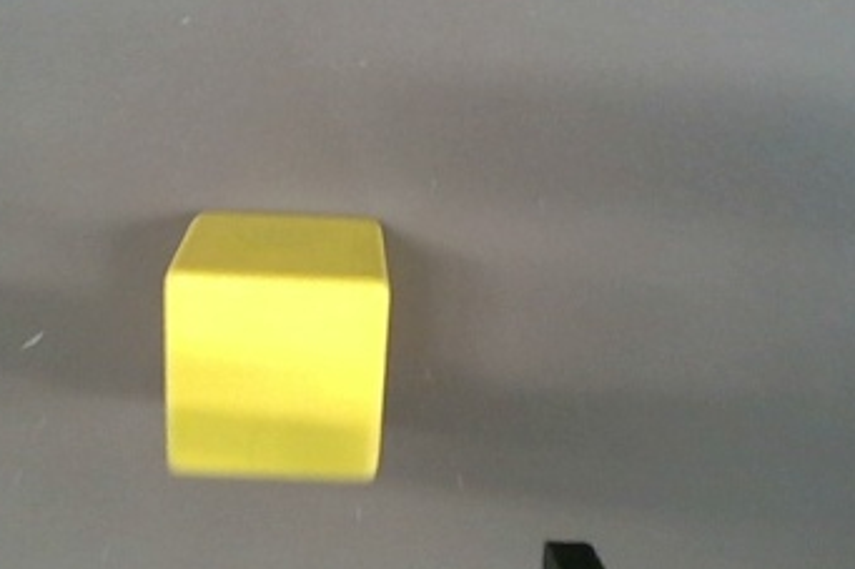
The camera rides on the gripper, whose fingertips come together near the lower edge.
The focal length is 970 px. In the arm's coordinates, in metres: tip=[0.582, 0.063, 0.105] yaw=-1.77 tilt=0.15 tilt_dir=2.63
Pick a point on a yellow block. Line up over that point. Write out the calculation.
Yellow block: pixel (277, 297)
Going straight down, the gripper lands at: (291, 408)
Offset right in the picture ≈ -0.002 m
Offset up in the picture ≈ 0.027 m
Picture right, in the arm's axes = (cos(yaw), sin(yaw)) = (cos(-1.77), sin(-1.77)) = (-0.198, -0.980)
Picture up, in the arm's axes = (-sin(yaw), cos(yaw)) = (0.980, -0.198)
Move = offset right · picture right + offset up · picture up = -0.002 · (-0.198, -0.980) + 0.027 · (0.980, -0.198) = (0.027, -0.003) m
Goal = tip + move = (0.582, 0.063) + (0.027, -0.003) = (0.609, 0.060) m
Length of the move = √(0.027² + (-0.003)²) = 0.027 m
Lined up already (within 0.02 m)? 0.027 ≥ 0.02, so no
